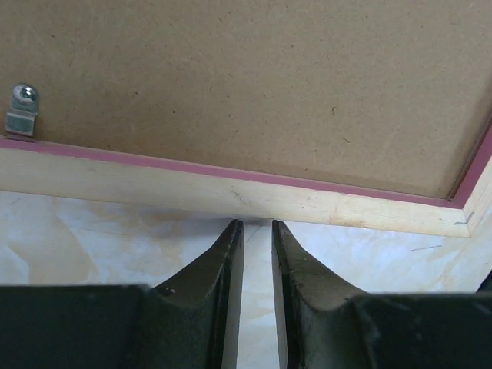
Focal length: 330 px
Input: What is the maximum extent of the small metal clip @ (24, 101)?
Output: roughly 1.8 cm
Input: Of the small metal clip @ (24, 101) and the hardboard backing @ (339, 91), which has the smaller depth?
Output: the small metal clip
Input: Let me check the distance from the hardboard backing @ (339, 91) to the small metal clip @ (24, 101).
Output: roughly 10.7 cm
